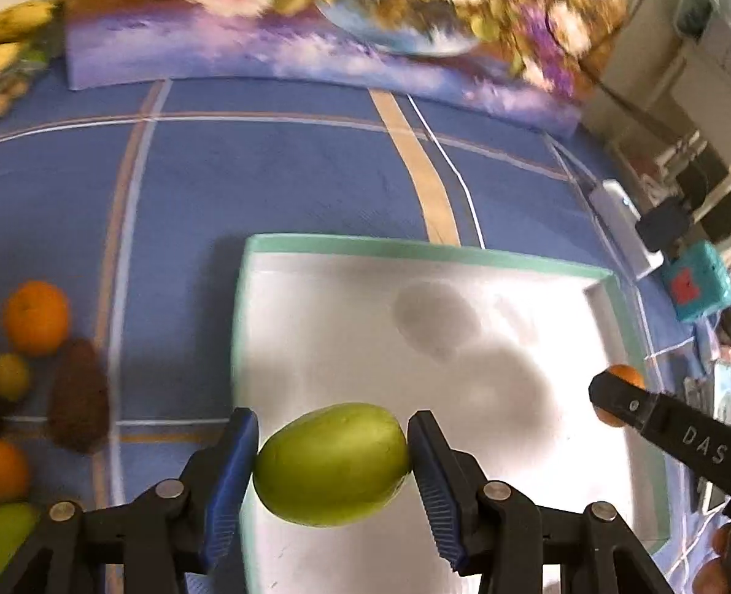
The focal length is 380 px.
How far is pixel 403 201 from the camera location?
25.7 centimetres

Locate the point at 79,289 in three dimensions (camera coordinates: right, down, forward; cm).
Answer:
(-15.6, -0.6, 16.3)

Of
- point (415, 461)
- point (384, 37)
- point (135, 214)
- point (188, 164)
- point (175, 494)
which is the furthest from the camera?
point (384, 37)

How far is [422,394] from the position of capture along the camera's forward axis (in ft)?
0.651

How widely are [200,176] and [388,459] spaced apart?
0.207 m

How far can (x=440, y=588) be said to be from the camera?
0.490 feet

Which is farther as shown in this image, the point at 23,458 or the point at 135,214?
the point at 135,214

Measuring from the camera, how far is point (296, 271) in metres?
0.203

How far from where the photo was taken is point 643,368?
0.238 metres

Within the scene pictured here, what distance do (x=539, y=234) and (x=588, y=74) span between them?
267 millimetres

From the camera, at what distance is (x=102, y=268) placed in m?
0.173

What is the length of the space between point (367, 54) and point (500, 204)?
18.6 centimetres

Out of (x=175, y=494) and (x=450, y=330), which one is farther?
(x=450, y=330)

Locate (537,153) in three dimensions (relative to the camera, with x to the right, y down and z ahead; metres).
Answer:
(0.202, -0.167, 0.384)

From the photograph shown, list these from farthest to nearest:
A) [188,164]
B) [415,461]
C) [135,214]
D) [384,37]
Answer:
[384,37]
[188,164]
[135,214]
[415,461]

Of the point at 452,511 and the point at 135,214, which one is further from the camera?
the point at 135,214

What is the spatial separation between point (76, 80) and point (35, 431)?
11.99 inches

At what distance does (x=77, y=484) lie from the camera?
0.397ft

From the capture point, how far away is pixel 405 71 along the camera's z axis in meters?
0.327

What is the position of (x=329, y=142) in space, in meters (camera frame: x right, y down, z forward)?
(-0.026, -0.118, 0.270)

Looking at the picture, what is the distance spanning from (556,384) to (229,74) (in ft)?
1.205

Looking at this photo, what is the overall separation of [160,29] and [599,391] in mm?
409

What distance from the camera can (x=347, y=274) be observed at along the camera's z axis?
216mm
